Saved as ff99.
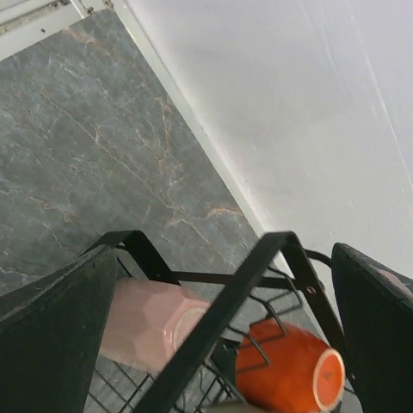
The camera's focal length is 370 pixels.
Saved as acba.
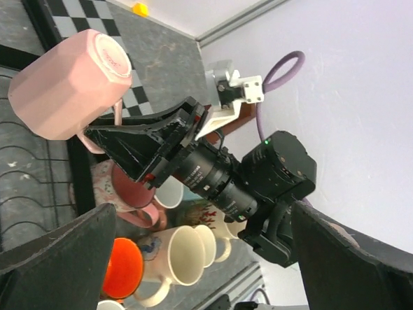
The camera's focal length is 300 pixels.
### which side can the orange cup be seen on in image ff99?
right

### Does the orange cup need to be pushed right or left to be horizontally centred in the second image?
right

